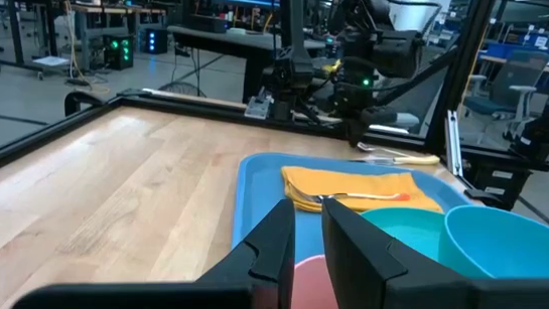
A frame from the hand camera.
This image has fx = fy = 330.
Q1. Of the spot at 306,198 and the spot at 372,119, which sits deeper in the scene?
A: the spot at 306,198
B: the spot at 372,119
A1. B

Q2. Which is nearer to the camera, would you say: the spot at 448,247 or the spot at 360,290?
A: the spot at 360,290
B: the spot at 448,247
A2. A

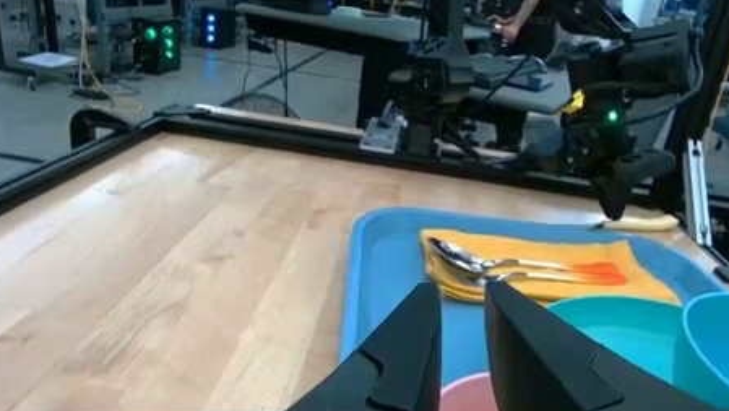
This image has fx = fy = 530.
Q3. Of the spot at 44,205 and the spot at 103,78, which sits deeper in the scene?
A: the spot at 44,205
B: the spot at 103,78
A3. B

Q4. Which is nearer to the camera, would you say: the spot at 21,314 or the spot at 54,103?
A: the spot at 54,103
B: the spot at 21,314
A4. B

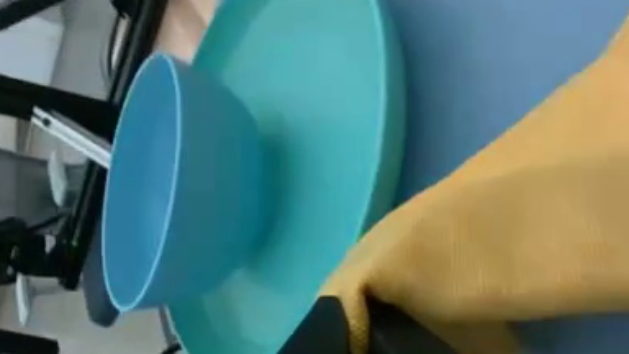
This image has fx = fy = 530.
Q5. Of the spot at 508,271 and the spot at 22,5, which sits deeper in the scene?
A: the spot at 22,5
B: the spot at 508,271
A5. A

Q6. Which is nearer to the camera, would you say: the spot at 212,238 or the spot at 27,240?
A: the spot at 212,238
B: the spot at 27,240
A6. A

